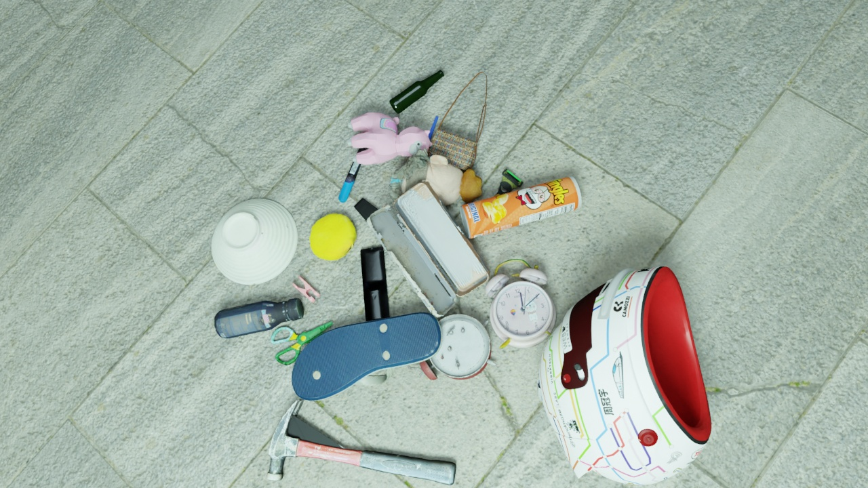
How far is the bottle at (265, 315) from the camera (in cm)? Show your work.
Edges: (214, 327), (304, 307)
Actual span parallel to the image plane: about 17.0 cm
Span in the image = sqrt((304 - 214)^2 + (327 - 307)^2) = 92 px
Focal length: about 620 px
Depth = focal length * actual span / span in the image = 620 * 17.0 / 92 = 114.6 cm
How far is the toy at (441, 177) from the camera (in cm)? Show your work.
Edges: (397, 172), (481, 192)
Actual span parallel to the image plane: about 16.2 cm
Span in the image = sqrt((481 - 397)^2 + (192 - 172)^2) = 86 px
Depth = focal length * actual span / span in the image = 620 * 16.2 / 86 = 116.8 cm
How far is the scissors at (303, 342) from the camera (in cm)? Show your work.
Edges: (284, 364), (330, 321)
Actual span parallel to the image plane: about 11.8 cm
Span in the image = sqrt((330 - 284)^2 + (364 - 321)^2) = 63 px
Depth = focal length * actual span / span in the image = 620 * 11.8 / 63 = 116.1 cm
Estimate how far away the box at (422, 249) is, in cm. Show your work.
Edges: (362, 198), (445, 315)
Actual span parallel to the image plane: about 25.1 cm
Span in the image = sqrt((445 - 362)^2 + (315 - 198)^2) = 143 px
Depth = focal length * actual span / span in the image = 620 * 25.1 / 143 = 108.8 cm
